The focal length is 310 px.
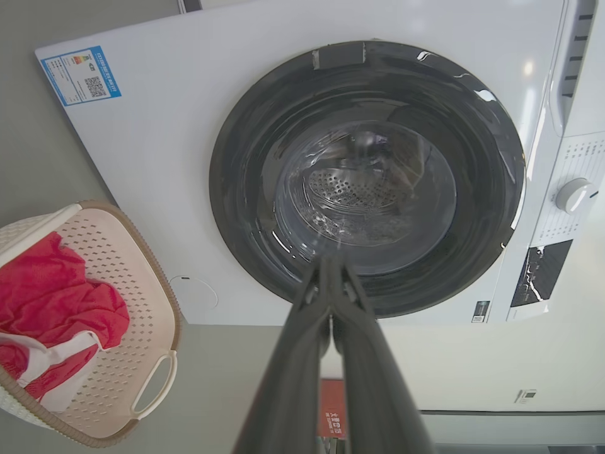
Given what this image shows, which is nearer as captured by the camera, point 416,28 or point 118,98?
point 416,28

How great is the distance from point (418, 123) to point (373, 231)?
0.737ft

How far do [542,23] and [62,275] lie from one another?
0.710m

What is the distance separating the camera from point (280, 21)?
0.362m

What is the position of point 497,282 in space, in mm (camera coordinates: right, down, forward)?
(365, 106, 541)

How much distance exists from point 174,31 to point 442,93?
1.142 feet

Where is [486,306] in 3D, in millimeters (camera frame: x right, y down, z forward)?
(369, 160, 582)

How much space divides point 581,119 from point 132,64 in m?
0.614

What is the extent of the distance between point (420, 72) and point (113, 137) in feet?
1.556

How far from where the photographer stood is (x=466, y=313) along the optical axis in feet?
1.972

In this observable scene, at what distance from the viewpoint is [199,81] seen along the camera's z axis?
1.401 ft

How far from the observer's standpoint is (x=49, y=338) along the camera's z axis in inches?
16.51

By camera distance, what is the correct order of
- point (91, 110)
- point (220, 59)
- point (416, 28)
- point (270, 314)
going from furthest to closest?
point (270, 314)
point (91, 110)
point (220, 59)
point (416, 28)

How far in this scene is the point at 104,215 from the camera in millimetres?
437

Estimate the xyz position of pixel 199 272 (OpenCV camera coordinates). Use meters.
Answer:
(-0.214, 0.094, 0.664)

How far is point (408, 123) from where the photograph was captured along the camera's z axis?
15.77 inches

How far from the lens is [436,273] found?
532mm

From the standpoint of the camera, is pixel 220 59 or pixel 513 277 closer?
pixel 220 59

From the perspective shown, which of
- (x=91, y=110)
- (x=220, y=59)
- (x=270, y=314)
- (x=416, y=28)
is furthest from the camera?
(x=270, y=314)

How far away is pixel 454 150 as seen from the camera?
40.4cm

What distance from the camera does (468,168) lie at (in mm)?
412

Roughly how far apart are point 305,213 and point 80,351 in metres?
0.380

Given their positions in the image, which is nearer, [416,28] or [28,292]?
[416,28]
